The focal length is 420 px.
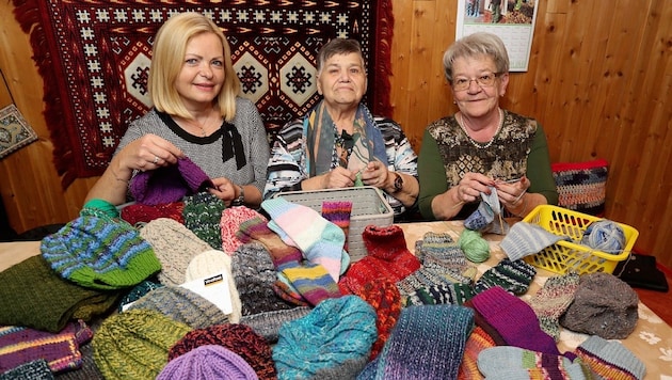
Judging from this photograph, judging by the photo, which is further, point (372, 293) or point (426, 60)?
point (426, 60)

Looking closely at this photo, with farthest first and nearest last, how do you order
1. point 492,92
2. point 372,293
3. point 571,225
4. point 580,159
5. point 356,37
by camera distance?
point 580,159
point 356,37
point 492,92
point 571,225
point 372,293

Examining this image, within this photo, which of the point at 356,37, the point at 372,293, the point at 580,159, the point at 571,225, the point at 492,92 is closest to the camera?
the point at 372,293

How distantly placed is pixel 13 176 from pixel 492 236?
7.15 feet

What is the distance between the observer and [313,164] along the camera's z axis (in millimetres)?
1737

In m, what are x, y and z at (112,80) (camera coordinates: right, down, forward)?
(-1.02, -0.50, 1.92)

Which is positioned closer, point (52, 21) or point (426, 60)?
point (52, 21)

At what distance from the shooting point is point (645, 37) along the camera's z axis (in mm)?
2170

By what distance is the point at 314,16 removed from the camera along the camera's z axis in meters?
1.97

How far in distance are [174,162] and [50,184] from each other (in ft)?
4.32

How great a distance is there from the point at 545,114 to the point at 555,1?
1.91 feet

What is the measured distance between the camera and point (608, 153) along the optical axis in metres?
2.41

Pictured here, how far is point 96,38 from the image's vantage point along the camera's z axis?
1.84m

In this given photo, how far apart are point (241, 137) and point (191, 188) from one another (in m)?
0.62

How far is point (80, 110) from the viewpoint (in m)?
1.94

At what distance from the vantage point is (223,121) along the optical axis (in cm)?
179

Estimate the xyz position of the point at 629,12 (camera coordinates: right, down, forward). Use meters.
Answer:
(1.51, -0.91, 2.15)

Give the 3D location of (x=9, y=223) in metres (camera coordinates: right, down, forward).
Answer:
(-1.62, 0.17, 2.07)

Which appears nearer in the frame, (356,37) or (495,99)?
(495,99)

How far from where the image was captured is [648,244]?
2303 mm

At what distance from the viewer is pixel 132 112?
1.99m

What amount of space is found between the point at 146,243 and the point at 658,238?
8.26 feet

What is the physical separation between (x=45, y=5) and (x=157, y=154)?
3.80ft
